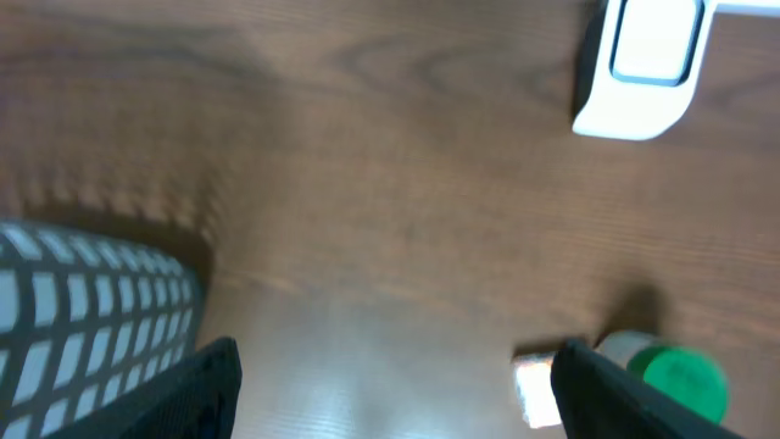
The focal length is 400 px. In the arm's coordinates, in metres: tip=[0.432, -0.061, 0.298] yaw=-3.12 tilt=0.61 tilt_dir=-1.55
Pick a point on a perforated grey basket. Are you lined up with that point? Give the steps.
Perforated grey basket: at (101, 298)
Spot straight below the gripper: (392, 300)
Gap right in the picture ~ -0.173 m
Gap up in the picture ~ 0.007 m
Picture right, in the arm's axes = (cos(yaw), sin(yaw)) = (cos(-3.12), sin(-3.12)) = (-1.000, -0.022)
Picture up, in the arm's axes = (-sin(yaw), cos(yaw)) = (0.022, -1.000)
Move = gap right * picture right + gap up * picture up = -0.173 * (-1.000, -0.022) + 0.007 * (0.022, -1.000) = (0.173, -0.003) m
Target = tip + move = (0.432, -0.061) + (0.173, -0.003) = (0.605, -0.064) m
Length of the move = sqrt(0.173**2 + (-0.003)**2) = 0.173 m
Lined up (within 0.02 m)? 0.173 >= 0.02, so no
